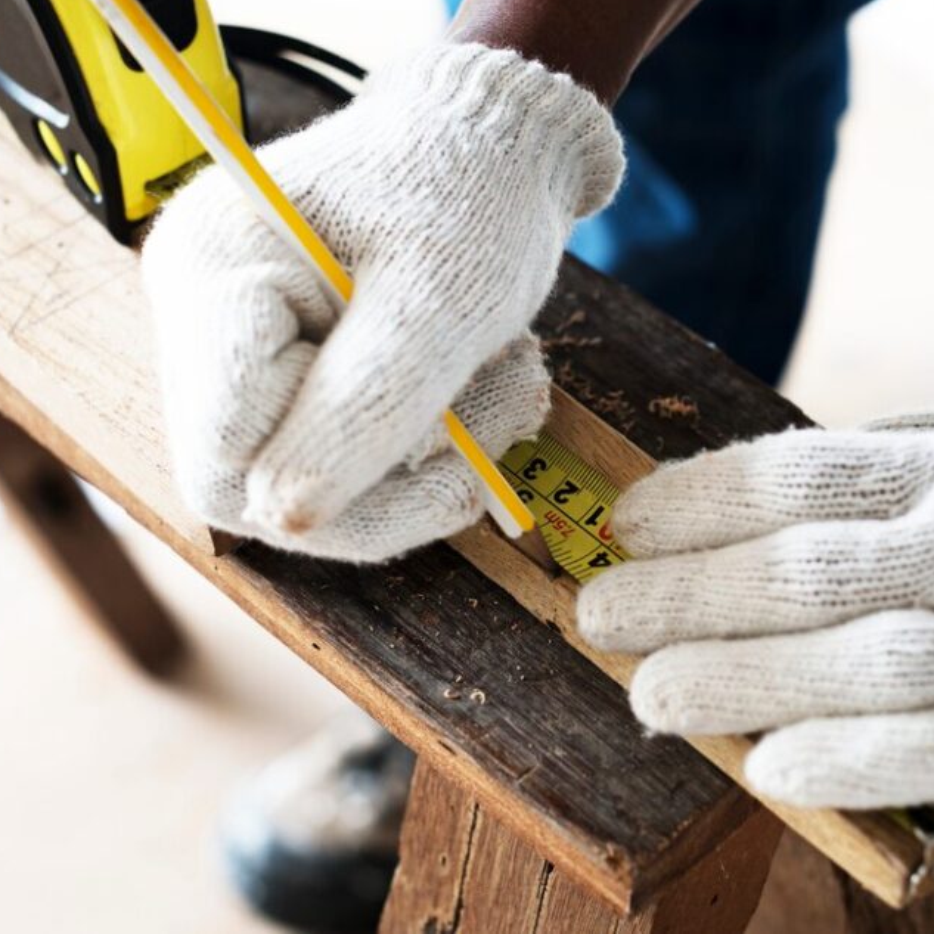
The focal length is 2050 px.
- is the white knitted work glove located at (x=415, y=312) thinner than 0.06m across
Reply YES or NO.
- NO
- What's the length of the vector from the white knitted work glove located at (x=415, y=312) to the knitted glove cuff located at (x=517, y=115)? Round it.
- Straight-line distance, the white knitted work glove located at (x=415, y=312) to the knitted glove cuff located at (x=517, y=115): 0.07m.
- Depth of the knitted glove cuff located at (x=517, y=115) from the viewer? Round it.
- The knitted glove cuff located at (x=517, y=115) is at a depth of 0.54m.
